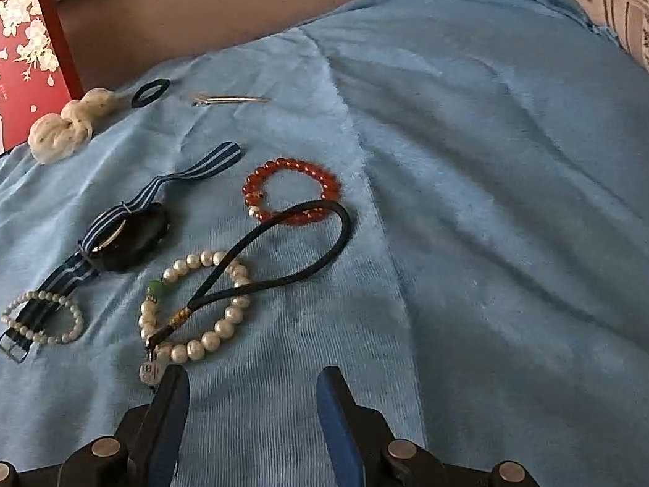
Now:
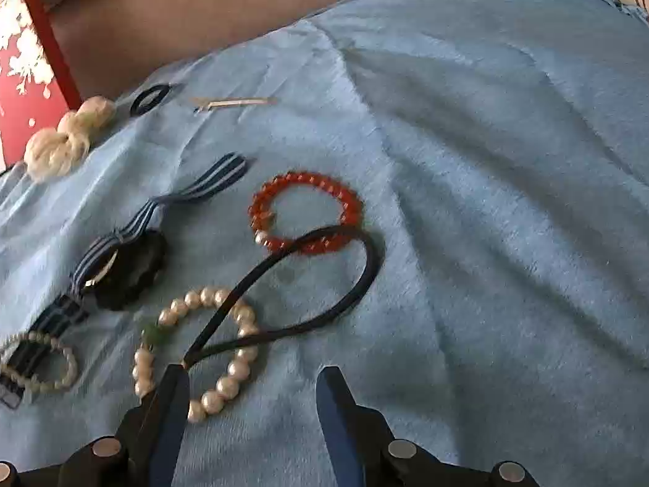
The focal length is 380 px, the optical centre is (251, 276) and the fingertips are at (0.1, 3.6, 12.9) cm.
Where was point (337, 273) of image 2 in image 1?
[318, 238]
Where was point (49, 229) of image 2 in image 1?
[54, 204]
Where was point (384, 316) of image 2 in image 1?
[355, 269]
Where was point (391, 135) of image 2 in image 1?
[365, 131]
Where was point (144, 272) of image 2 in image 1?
[149, 239]
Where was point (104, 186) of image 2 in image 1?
[109, 166]
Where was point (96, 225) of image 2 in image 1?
[103, 199]
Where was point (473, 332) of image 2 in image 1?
[426, 280]
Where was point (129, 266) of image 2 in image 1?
[135, 234]
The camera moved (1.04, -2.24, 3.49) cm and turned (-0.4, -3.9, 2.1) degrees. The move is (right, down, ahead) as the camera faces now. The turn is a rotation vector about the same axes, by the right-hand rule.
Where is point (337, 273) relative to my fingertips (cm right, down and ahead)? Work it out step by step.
Same point in image 1: (318, 238)
Lens distortion: small
Without the rotation = (318, 238) rotated by (0.4, 3.9, -2.1) degrees = (344, 232)
Shift in y = 232 - 273 = -41 px
Pixels from centre = 232 - 276 = -44 px
Depth = (focal length · move down - pixels from centre · move ahead) / shift = (380 · (-2.24) - (-44) · 3.49) / (-41) = (-851.2 - (-153.56)) / (-41) = -697.64 / (-41) = 17.0 cm
Right of the camera = (x - centre x) · depth / focal length = (337 - 251) · 17.0 / 380 = 3.8 cm
Down from the camera = (y - centre y) · depth / focal length = (273 - 276) · 17.0 / 380 = -0.1 cm
Offset = (right, down, depth) - fingertips = (3.8, -0.1, 17.0) - (0.1, 3.6, 12.9) = (3.7, -3.7, 4.1) cm
Between the fingers? no
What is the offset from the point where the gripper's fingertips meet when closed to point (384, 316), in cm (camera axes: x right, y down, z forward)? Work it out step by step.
Same point in image 1: (355, 269)
Lens distortion: small
Without the rotation = (355, 269) rotated by (0.4, 3.9, -2.1) degrees = (383, 262)
Shift in y = 262 - 316 = -54 px
Pixels from centre = 262 - 276 = -14 px
Depth = (focal length · move down - pixels from centre · move ahead) / shift = (380 · (-2.24) - (-14) · 3.49) / (-54) = (-851.2 - (-48.86)) / (-54) = -802.34 / (-54) = 14.9 cm
Right of the camera ≈ 5.5 cm
Down from the camera ≈ 1.6 cm
Offset = (right, down, depth) - fingertips = (5.5, 1.6, 14.9) - (0.1, 3.6, 12.9) = (5.4, -2.0, 2.0) cm
Between the fingers? no
